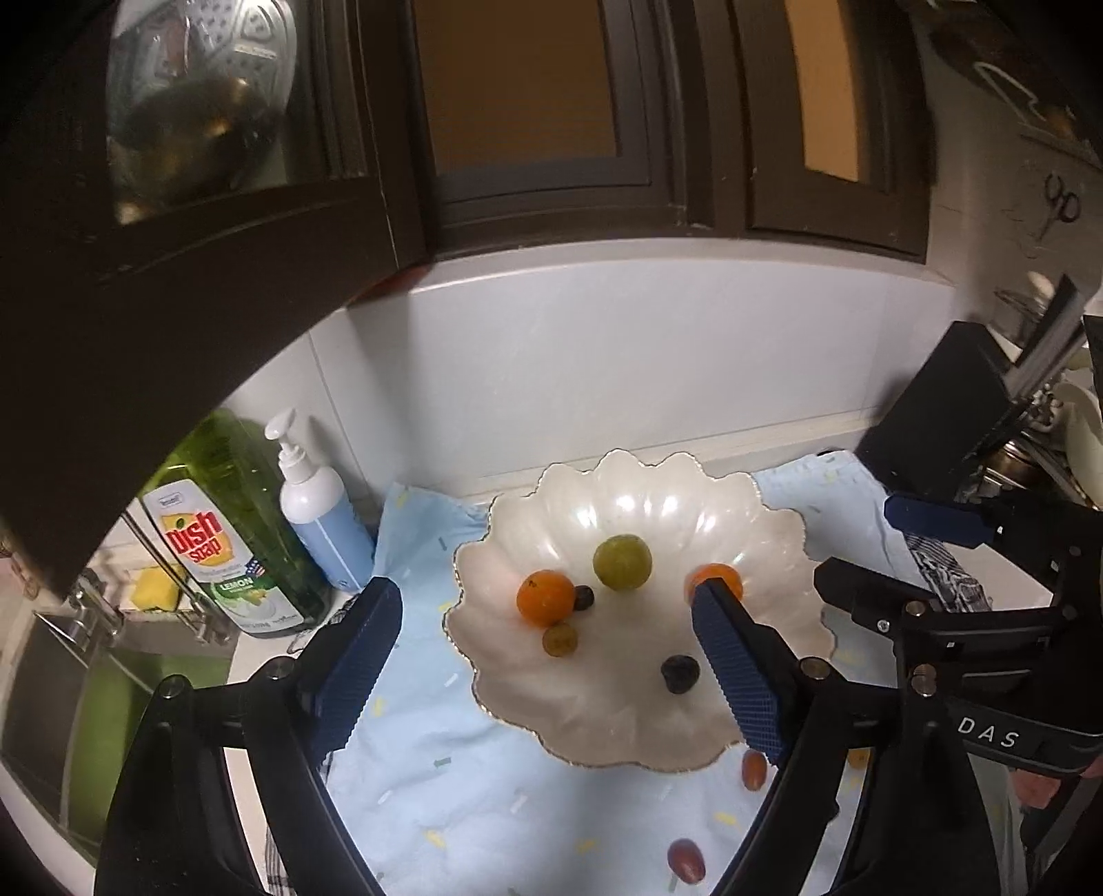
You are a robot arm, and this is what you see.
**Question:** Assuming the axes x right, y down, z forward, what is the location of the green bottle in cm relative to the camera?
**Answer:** (-24.3, 2.0, 23.8)

